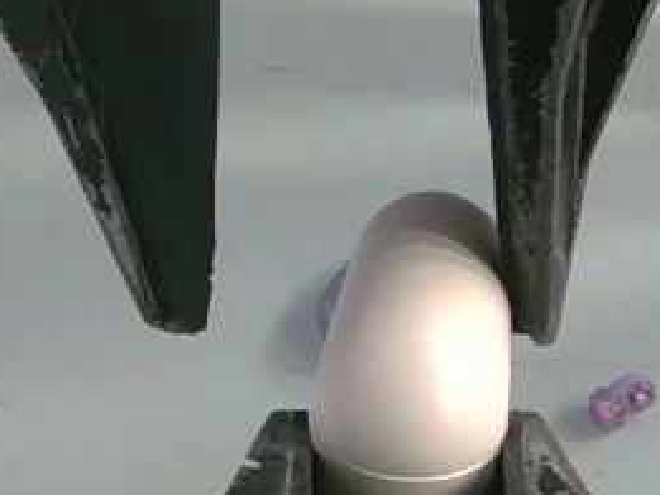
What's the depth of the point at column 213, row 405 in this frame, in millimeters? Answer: 492 mm
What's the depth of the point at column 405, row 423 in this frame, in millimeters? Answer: 123 mm
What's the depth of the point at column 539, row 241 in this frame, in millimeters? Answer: 142 mm
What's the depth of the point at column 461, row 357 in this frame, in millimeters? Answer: 128 mm
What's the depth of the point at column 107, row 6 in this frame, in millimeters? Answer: 153 mm
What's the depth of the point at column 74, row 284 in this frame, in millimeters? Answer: 552 mm
